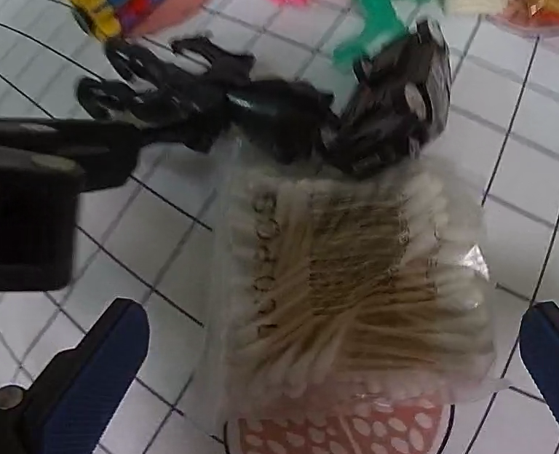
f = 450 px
distance camera to pixel (x=376, y=102):
12.4cm.
excess range of pixel (x=291, y=108) relative to pixel (x=357, y=249):
2.5cm.
distance to pixel (x=167, y=279) minus distance to pixel (x=305, y=266):
3.7cm.
depth to pixel (x=394, y=325):
11.2cm.
Distance (pixel (x=291, y=108), pixel (x=167, y=279)):
7.3cm.
